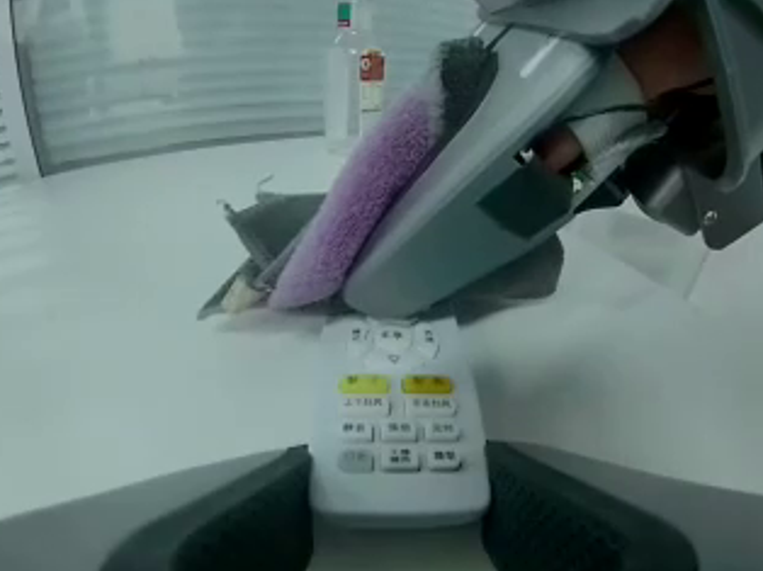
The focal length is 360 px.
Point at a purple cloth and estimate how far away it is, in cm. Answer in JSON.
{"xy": [394, 154], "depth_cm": 9.8}
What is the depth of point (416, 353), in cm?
10.8
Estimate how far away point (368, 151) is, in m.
0.101
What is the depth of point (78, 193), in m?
0.306
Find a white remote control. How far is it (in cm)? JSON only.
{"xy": [399, 426], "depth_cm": 9.4}
